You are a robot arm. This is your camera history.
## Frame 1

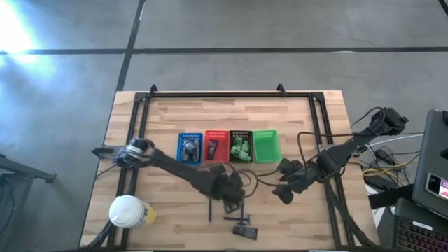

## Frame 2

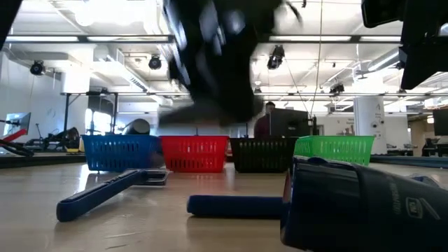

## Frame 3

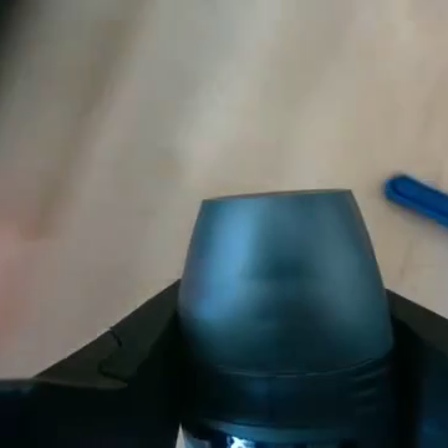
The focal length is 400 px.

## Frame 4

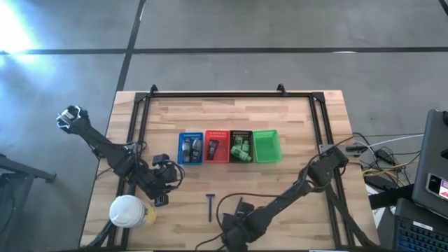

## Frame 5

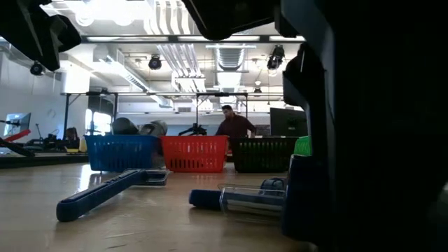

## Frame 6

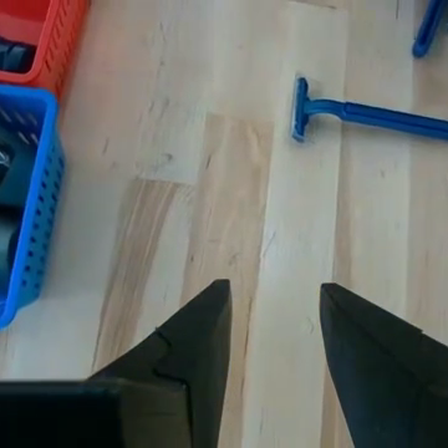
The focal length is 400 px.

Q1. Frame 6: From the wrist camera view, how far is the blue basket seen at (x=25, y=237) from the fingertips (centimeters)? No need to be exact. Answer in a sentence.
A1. Distance is 13 centimeters.

